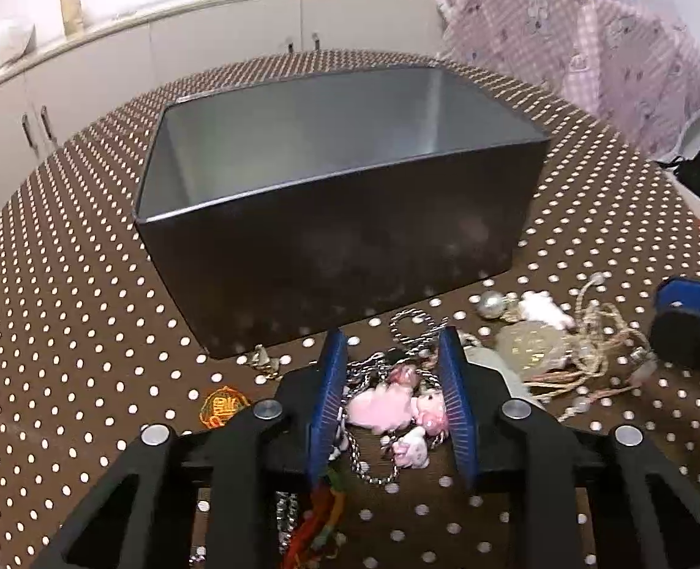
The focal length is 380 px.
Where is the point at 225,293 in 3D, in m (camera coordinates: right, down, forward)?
(-0.039, 0.003, 0.115)

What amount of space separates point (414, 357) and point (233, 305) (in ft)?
0.21

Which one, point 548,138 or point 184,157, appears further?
point 184,157

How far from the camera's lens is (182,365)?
13.6 centimetres

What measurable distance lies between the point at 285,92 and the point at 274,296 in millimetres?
100

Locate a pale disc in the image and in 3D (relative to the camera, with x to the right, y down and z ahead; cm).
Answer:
(531, 348), at (6.6, 2.5, 12.8)

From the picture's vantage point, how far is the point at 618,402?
116mm

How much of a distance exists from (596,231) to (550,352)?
0.333ft

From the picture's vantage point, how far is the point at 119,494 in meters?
0.06

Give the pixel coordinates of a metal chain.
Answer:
[372,470]

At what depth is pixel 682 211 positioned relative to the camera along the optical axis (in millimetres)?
193

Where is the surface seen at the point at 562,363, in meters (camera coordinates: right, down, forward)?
(0.076, 0.031, 0.121)

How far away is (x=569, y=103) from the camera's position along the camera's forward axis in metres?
0.30

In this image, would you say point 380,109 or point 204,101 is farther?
point 380,109

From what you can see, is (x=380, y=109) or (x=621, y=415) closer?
(x=621, y=415)

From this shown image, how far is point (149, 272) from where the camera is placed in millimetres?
168

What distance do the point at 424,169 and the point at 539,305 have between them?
7.9 cm

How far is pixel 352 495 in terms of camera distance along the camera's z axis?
105 mm

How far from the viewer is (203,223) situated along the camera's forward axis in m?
0.09
